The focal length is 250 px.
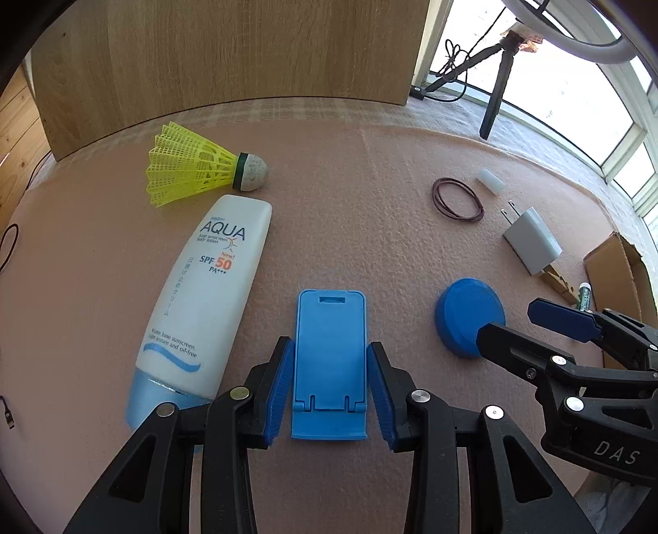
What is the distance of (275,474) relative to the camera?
0.097 metres

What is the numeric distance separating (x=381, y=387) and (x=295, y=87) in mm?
312

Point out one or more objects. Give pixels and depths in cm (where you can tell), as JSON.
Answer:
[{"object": "lid", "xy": [469, 316], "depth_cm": 13.1}, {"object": "light-blue phone stand", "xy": [329, 366], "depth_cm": 11.8}, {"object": "wooden panel", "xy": [226, 54]}, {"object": "white sunscreen tube", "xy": [206, 296], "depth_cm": 10.6}, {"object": "yellow shuttlecock", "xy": [198, 169], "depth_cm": 13.4}, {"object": "pink foam mat", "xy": [350, 206], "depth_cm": 17.2}]

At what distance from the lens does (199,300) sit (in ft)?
0.342

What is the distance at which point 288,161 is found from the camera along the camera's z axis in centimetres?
18.6

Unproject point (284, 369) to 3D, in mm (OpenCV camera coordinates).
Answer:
(-19, 37, 99)

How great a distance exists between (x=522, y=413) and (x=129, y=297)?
0.273 m

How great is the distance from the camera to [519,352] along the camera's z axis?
88 mm

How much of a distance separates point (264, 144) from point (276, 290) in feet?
0.457

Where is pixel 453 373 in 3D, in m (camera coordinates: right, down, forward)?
(0.072, 0.054, 0.129)

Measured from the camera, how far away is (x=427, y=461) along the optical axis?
0.050 m

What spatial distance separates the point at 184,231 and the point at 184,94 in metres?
0.213

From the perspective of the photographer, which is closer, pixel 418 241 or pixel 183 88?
pixel 418 241

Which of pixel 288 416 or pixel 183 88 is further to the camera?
pixel 183 88

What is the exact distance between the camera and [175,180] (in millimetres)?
130

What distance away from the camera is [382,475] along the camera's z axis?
0.332 feet

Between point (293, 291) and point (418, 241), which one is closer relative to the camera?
point (293, 291)

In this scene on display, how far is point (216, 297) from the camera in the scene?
10.8 centimetres
